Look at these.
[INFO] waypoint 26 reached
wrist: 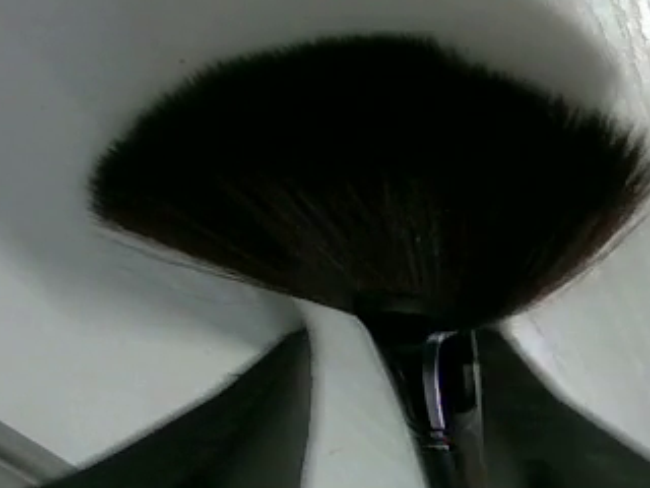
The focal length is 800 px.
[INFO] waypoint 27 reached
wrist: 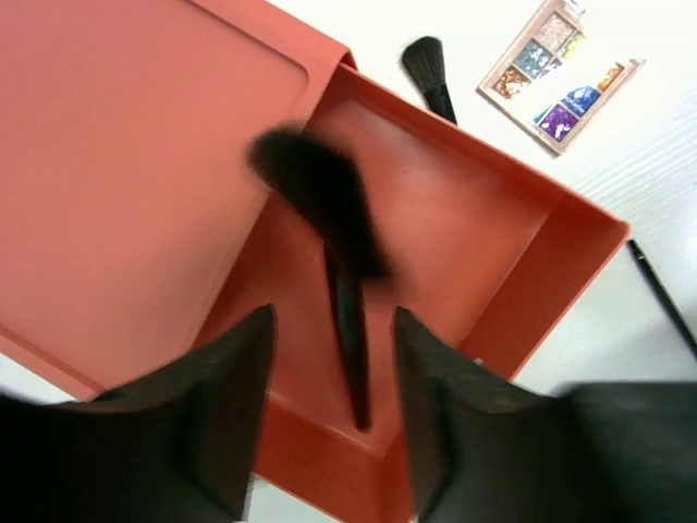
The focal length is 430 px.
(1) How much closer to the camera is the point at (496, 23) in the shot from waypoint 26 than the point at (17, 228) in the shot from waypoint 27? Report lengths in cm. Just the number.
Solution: 8.4
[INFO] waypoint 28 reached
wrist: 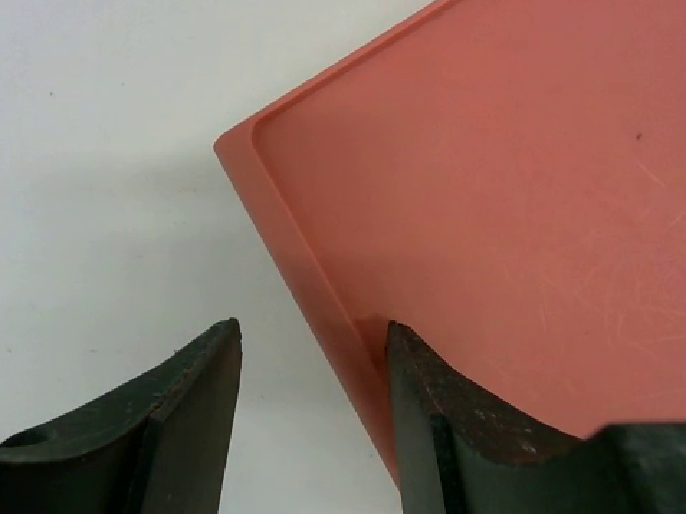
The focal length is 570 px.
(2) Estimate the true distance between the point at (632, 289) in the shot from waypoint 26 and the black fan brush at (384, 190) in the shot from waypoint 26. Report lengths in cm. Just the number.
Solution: 5.0
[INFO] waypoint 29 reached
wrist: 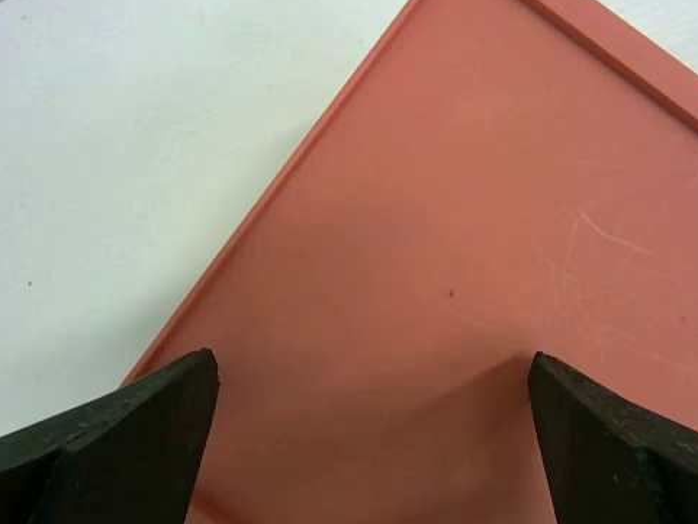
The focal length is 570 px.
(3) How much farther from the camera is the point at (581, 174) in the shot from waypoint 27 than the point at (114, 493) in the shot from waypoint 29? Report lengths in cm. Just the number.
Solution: 18.0
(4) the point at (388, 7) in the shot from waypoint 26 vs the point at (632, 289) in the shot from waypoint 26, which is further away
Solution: point at (632, 289) in the shot from waypoint 26
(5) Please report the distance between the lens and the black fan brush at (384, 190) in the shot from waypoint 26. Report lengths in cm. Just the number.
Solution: 11.3
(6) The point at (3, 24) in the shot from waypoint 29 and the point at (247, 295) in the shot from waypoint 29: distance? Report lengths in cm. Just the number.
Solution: 26.8
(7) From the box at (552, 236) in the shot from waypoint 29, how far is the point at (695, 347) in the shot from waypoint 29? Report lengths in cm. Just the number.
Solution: 5.0
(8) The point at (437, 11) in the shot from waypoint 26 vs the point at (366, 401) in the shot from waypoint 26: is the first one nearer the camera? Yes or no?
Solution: yes
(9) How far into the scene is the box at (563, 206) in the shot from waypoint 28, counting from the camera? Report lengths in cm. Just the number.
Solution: 15.1
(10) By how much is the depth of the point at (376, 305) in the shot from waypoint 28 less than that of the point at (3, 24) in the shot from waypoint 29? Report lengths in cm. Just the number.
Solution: 17.0
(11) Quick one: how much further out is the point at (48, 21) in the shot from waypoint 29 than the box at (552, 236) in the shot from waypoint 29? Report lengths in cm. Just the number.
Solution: 17.3
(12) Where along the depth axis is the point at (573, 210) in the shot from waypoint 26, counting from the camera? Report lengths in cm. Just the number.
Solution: 11.2
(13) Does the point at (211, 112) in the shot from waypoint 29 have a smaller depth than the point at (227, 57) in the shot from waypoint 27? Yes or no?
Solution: no
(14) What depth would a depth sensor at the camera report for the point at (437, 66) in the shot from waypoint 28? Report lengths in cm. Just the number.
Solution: 15.4
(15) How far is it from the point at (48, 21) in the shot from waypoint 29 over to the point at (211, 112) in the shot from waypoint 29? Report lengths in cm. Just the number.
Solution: 10.3
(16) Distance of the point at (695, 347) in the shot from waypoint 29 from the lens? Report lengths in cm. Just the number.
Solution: 14.6
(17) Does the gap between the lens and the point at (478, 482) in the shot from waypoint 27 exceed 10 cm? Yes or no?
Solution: no
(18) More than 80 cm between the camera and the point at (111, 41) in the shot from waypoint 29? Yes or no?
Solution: no
